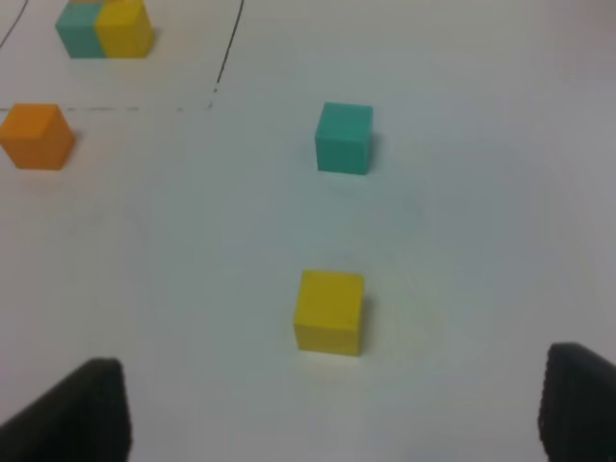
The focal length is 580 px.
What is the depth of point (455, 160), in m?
0.432
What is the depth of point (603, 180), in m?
0.410
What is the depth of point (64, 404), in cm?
9.7
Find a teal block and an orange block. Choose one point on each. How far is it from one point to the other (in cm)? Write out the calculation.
Teal block: pixel (344, 138), depth ≈ 40.6 cm
Orange block: pixel (37, 136), depth ≈ 43.4 cm
Gap in the image plane ≈ 22.6 cm
Depth gap = 43.4 - 40.6 = 2.8 cm
Straight-line distance = √(gap in the image plane² + depth gap²) = √(22.6² + 2.8²) = 22.8 cm
